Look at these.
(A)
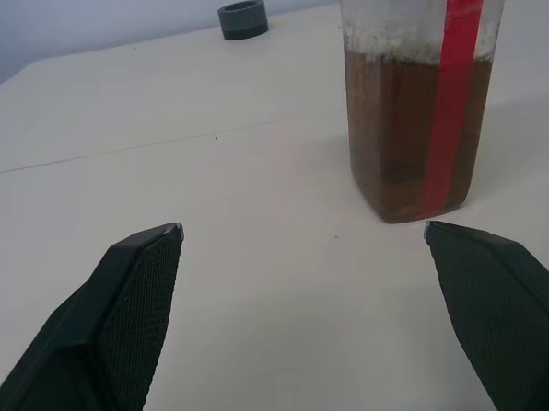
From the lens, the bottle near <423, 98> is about 14 cm away.
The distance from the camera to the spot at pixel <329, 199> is 20 cm.
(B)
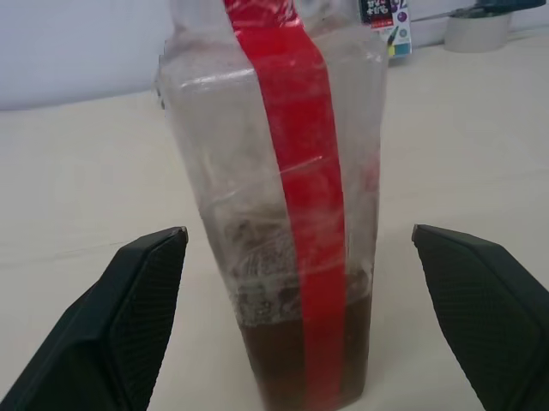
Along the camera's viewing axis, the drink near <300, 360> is 11 cm out.
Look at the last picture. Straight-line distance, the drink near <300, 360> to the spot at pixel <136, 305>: 7 cm.
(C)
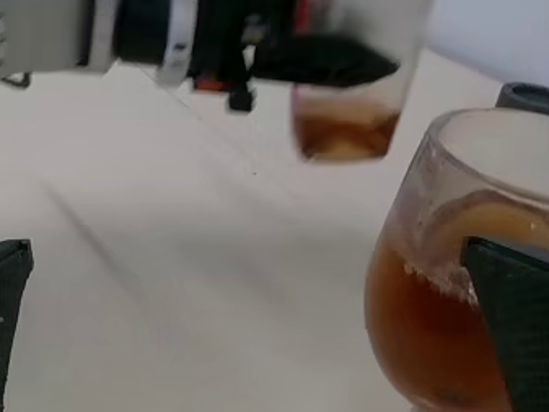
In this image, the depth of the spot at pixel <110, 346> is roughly 33 cm.
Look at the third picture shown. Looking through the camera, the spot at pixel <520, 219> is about 19 cm away.
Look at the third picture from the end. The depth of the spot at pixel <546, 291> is 6 cm.
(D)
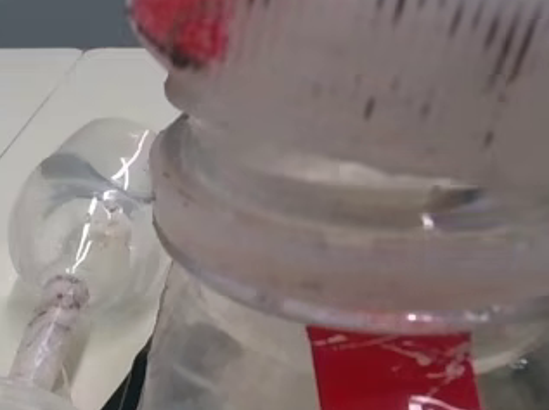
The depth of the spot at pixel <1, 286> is 33 cm.
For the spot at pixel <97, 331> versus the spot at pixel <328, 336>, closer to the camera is the spot at pixel <328, 336>.
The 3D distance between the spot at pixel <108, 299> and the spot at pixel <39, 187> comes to 6 cm.
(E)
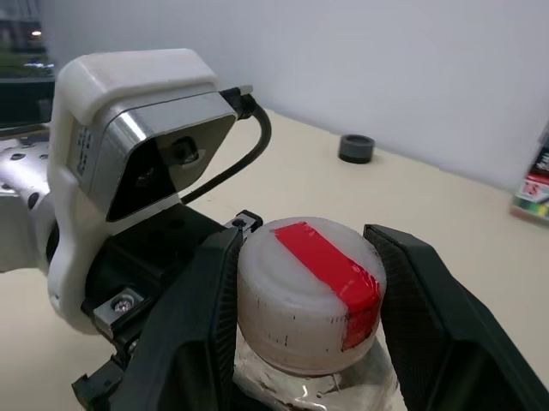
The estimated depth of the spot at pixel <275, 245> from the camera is 9 cm.
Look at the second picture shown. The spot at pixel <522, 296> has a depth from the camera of 6 cm.
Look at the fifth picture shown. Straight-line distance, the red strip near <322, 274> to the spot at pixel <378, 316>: 2 cm.
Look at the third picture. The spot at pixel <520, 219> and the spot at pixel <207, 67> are 19 cm apart.
